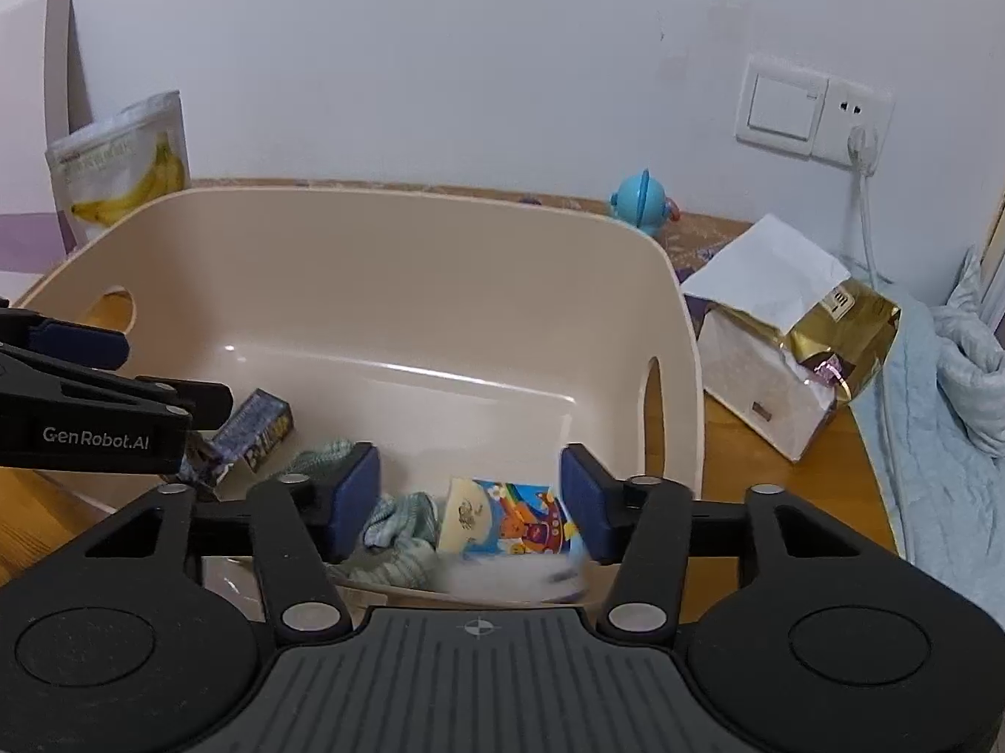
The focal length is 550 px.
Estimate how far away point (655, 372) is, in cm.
24.4
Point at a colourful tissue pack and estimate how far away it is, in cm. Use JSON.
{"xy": [489, 517], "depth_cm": 24.0}
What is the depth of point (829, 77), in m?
0.428
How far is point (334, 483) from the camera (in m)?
0.102
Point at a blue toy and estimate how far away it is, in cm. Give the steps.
Pixel: (640, 203)
Opposite edges: (622, 181), (658, 229)
Span in pixels = √((658 − 622)² + (229 − 181)²) = 60 px
Real span ≈ 5.3 cm
Depth = focal length × real span / span in pixels = 550 × 5.3 / 60 = 48.6 cm
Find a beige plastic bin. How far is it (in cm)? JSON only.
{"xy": [472, 337], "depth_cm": 32.4}
